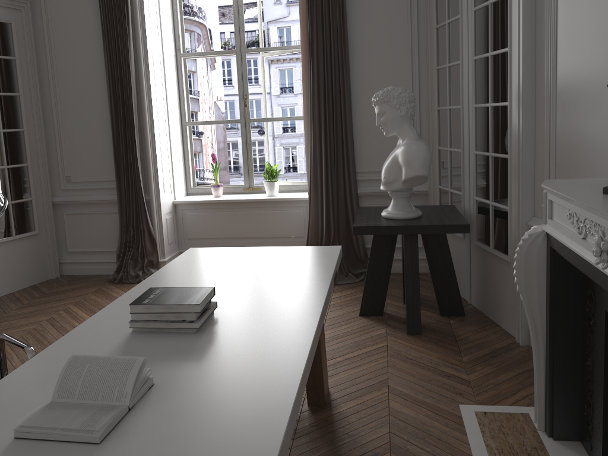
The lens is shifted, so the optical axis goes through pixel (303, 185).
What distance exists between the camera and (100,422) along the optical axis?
1.24 metres

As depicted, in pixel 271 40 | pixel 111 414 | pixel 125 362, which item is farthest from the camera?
pixel 271 40

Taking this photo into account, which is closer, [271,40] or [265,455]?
[265,455]

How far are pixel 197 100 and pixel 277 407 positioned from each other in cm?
758

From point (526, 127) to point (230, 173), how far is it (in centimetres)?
609

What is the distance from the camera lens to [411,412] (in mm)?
2607

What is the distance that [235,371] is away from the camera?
1539mm

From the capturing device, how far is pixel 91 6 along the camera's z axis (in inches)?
198

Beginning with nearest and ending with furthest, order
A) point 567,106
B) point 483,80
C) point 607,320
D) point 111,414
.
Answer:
point 111,414 < point 607,320 < point 567,106 < point 483,80

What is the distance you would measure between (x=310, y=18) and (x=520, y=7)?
2.08 m

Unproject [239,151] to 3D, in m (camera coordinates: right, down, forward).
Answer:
(-1.06, -0.55, 8.61)

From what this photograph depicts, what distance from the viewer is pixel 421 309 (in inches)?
157

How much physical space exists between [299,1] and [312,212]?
1929 millimetres

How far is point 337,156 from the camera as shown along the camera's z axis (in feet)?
15.5

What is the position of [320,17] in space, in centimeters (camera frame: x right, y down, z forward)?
(14, -148, 464)

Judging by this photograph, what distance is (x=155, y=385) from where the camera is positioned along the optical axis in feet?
4.85

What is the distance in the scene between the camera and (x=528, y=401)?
2.66 meters

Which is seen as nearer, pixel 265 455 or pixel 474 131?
pixel 265 455

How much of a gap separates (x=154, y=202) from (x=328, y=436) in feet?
10.8

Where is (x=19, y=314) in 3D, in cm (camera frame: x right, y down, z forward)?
(-233, 106, 431)

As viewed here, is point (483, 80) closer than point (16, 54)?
Yes

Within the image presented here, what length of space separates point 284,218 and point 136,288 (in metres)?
3.07

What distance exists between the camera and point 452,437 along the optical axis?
2.39m
